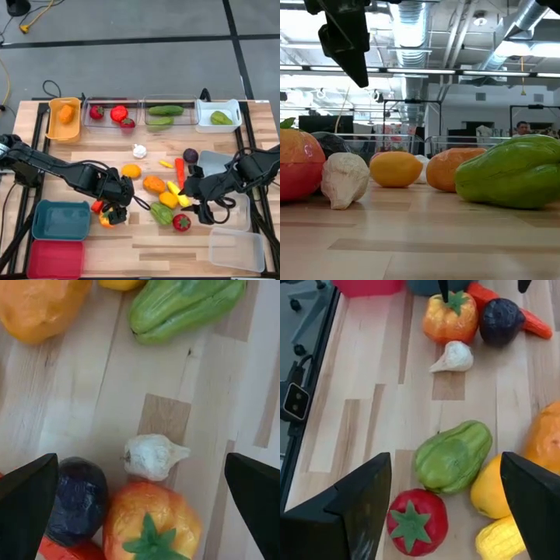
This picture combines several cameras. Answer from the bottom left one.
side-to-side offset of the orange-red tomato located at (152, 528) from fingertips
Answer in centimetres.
Right 1.3 centimetres.

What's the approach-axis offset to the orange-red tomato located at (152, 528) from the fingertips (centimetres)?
4.6 centimetres.

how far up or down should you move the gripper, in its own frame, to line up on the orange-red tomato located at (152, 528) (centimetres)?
Down 7.6 centimetres.

